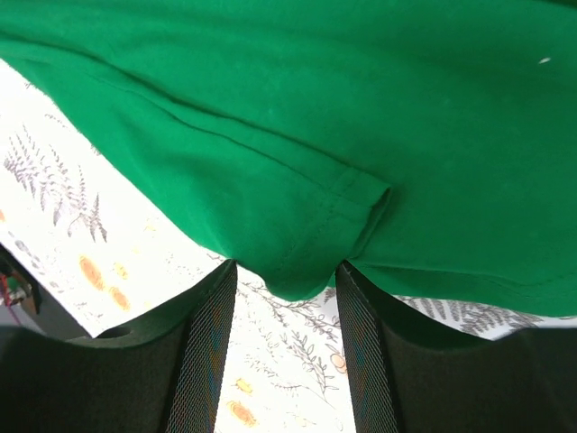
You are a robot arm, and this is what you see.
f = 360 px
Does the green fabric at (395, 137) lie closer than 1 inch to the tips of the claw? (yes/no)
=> no
